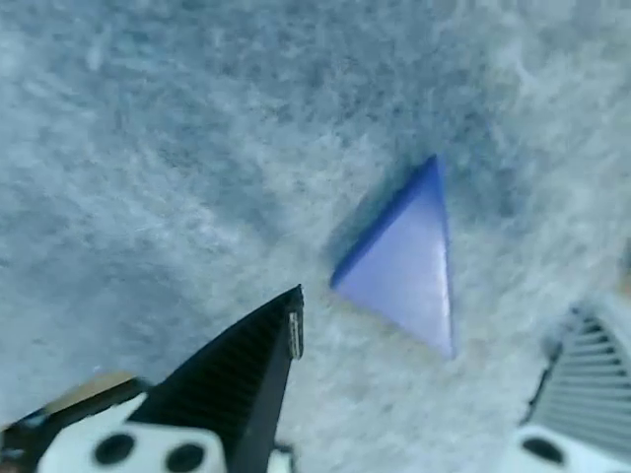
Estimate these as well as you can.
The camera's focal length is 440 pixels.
What's the camera depth reading for pixel (32,168)?
=> About 13.6 centimeters.
If you measured straight from pixel (32,168) to pixel (354,265) with a ruler, what would you get?
=> About 10.2 centimeters.
what is distance between pixel (180,122) and pixel (435,325)
=> About 9.7 centimeters.
Need depth of pixel (491,139) from the camera.
=> About 11.7 centimeters.
Give me the range from the camera to pixel (180,122).
=> About 12.3 centimeters.
